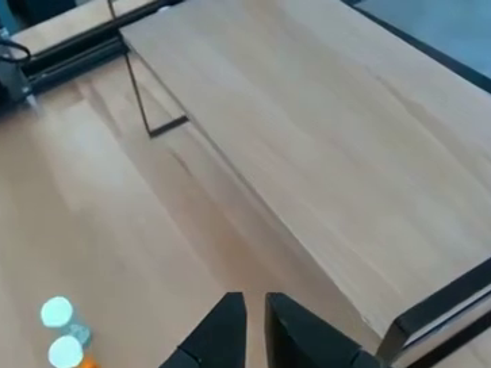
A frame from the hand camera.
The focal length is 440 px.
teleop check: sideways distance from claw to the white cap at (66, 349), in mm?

left by 129

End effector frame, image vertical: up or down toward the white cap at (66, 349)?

down

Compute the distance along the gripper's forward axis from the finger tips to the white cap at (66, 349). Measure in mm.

203

